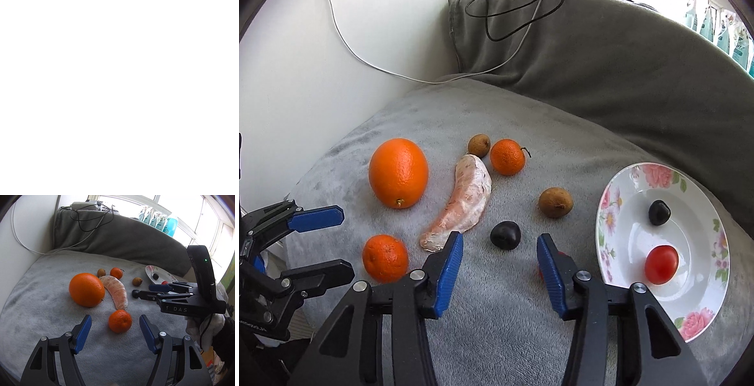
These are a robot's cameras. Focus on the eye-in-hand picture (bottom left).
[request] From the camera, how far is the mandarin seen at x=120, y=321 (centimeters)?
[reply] Roughly 13.7 cm.
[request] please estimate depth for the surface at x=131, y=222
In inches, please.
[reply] Roughly 11.5 in.
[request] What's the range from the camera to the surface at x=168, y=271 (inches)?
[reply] Roughly 18.5 in.
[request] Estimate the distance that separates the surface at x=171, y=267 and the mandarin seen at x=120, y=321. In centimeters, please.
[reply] Roughly 48.9 cm.
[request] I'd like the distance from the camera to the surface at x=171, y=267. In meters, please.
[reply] Roughly 0.449 m.
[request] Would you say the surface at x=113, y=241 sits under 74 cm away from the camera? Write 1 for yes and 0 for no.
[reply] 1
